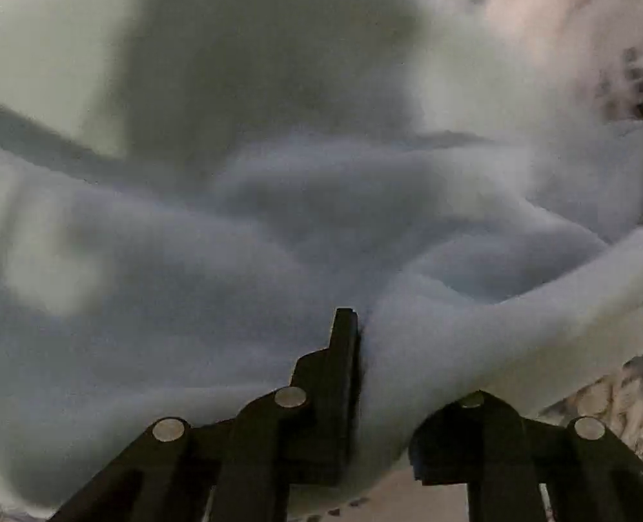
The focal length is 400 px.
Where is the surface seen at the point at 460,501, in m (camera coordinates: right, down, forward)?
(0.106, 0.206, 0.268)

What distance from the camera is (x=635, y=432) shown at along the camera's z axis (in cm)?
37.3

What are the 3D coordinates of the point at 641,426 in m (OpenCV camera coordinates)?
(0.432, 0.256, 0.379)

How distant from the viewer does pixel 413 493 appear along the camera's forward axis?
252 millimetres

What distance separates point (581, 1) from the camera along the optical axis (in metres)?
0.211

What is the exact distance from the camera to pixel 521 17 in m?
0.198

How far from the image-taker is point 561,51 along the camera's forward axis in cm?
20.4

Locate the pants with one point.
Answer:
[255, 231]

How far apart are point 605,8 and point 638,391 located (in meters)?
0.437

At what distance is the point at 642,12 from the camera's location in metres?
0.233

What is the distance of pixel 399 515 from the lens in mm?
255

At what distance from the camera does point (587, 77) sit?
20.8 cm
